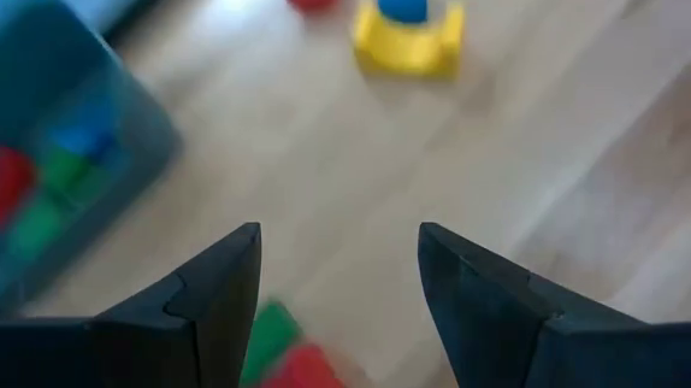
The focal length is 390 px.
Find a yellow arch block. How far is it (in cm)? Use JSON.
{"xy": [397, 48], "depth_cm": 24.4}
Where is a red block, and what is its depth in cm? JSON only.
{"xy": [7, 175], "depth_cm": 30.0}
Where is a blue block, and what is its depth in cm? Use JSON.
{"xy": [403, 1], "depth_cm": 24.6}
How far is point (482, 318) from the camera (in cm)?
7.6
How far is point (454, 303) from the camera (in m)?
0.09
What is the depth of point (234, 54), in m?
0.30
